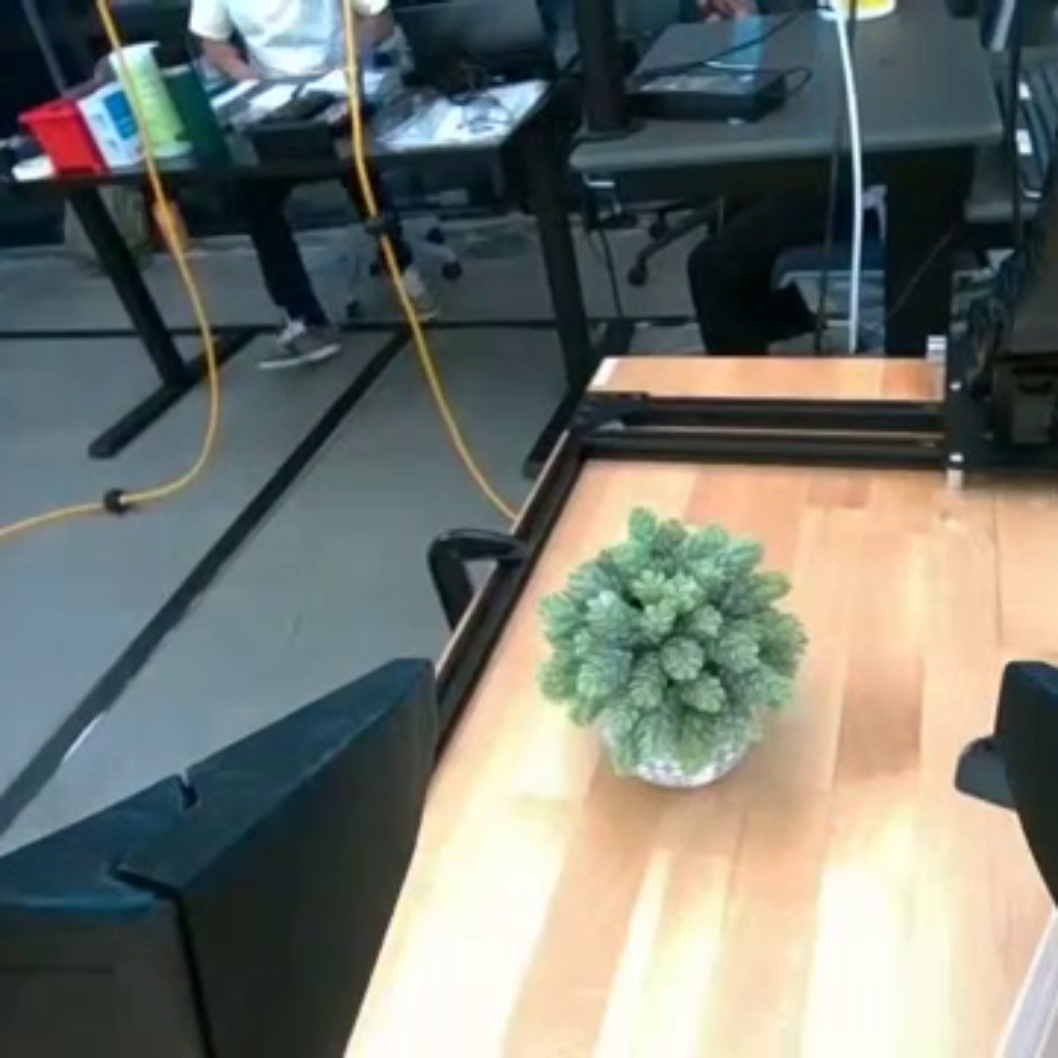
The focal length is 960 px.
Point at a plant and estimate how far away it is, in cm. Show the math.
Pixel: (677, 648)
Edges: (595, 560), (757, 727)
Apparent size = √((757 − 595)² + (727 − 560)²) = 233 px
True size ≈ 12.6 cm
Depth = focal length × true size ÷ apparent size = 960 × 12.6 ÷ 233 = 51.9 cm
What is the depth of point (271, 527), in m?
2.345
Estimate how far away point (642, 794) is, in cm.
55.5
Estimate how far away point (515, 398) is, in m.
2.690
